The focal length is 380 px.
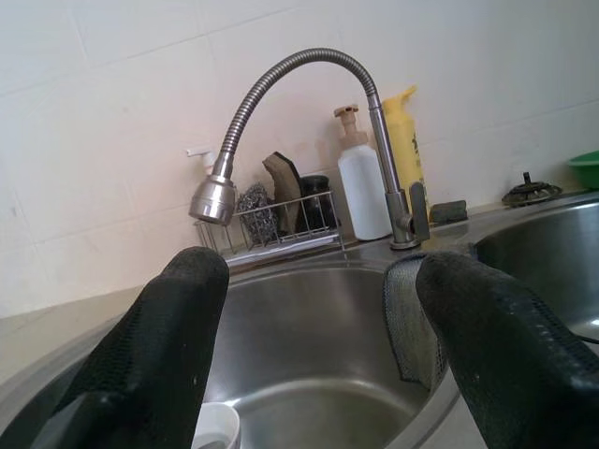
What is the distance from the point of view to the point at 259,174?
0.584m

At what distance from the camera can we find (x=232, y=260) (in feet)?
1.742

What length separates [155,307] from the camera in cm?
6.8

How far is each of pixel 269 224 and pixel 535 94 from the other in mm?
425

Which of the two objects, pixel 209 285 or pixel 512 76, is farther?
pixel 512 76

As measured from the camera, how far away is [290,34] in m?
0.550

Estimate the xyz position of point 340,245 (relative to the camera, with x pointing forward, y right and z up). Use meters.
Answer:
(0.534, 0.052, -0.031)

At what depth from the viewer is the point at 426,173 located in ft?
1.873

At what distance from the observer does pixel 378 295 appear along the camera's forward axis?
17.12 inches

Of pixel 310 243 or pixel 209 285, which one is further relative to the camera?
pixel 310 243

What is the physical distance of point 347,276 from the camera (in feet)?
1.543

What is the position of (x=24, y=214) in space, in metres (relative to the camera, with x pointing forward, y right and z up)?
(0.612, -0.447, 0.014)

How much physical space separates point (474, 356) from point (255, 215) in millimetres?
469

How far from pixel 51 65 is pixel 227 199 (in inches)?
17.25

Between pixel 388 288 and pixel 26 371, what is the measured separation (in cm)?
37.7

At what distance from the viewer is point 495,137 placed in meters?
0.559

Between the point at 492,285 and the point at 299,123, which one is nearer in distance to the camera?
the point at 492,285

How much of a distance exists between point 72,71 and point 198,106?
19.6cm

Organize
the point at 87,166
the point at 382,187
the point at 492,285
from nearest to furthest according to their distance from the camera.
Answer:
1. the point at 492,285
2. the point at 382,187
3. the point at 87,166

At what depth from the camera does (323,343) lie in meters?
0.494

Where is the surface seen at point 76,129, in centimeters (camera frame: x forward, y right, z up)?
(58.6, -34.9, 14.5)

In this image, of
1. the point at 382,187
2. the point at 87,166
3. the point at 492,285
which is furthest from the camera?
the point at 87,166

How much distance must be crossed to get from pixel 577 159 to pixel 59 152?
0.778m
